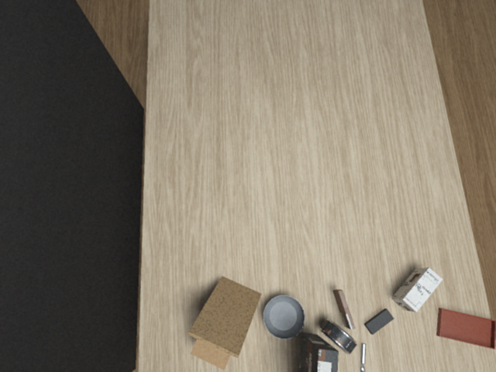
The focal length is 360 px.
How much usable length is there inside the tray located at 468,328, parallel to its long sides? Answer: 4.9 inches
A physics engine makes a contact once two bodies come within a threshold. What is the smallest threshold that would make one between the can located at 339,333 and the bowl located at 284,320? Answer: 1.5 inches
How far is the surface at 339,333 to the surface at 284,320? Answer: 5.5 inches
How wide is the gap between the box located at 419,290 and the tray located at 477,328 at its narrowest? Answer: 2.3 inches
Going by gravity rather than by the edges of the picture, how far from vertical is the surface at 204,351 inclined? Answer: 90°
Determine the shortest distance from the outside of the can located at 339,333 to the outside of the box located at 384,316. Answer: 1.9 inches
